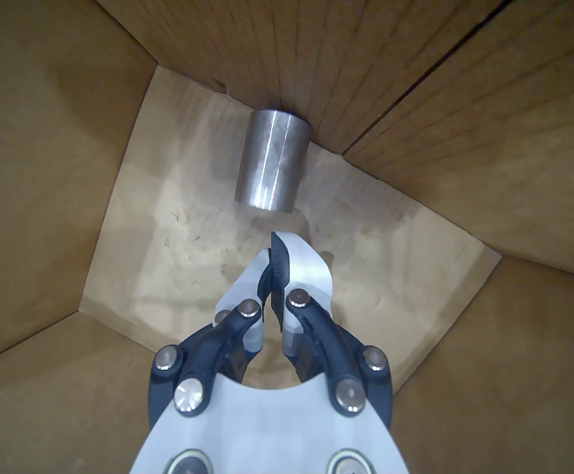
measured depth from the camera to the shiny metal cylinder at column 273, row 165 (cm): 11.8
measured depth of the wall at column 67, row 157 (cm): 11.7
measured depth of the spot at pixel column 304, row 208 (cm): 15.8
